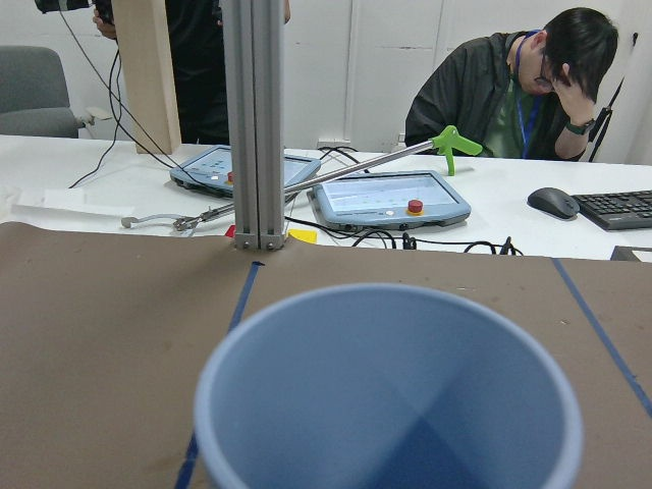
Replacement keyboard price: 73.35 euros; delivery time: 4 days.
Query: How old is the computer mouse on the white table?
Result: I can't tell the mouse's age from what I see.
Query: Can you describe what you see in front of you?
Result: A large round container stands close to me on a brown surface marked with tape, and behind it is a white table with two tablet-like control devices, a grabber tool, a mouse and a keyboard, where someone sits with their head resting on a hand and another person is partly visible.
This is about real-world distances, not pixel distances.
Query: distance the spot at pixel (155,38) and the spot at pixel (582,422)
Result: 111.5 centimetres
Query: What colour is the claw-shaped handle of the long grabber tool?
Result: Bright green
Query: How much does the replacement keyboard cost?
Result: The replacement keyboard costs 73.35 euros.
